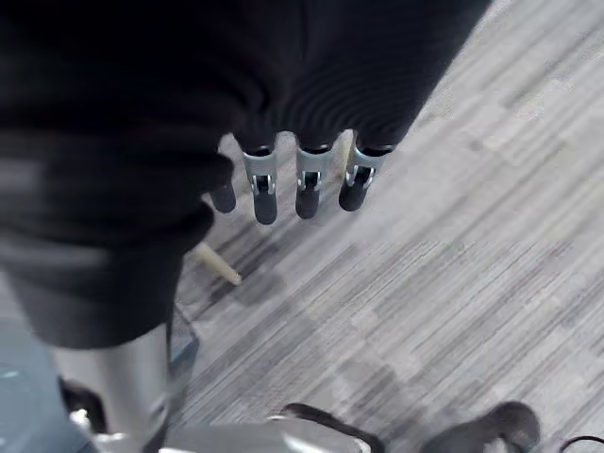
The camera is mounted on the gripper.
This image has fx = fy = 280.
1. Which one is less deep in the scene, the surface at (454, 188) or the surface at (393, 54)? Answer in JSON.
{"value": "surface at (393, 54)"}
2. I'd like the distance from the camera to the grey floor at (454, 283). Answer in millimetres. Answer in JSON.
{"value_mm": 534}
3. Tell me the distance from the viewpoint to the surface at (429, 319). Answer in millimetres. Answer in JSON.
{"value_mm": 524}
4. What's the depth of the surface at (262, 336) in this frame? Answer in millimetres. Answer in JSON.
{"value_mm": 575}
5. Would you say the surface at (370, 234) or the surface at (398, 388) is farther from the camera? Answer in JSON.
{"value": "surface at (370, 234)"}
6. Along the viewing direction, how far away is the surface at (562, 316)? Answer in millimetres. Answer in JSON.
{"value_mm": 484}
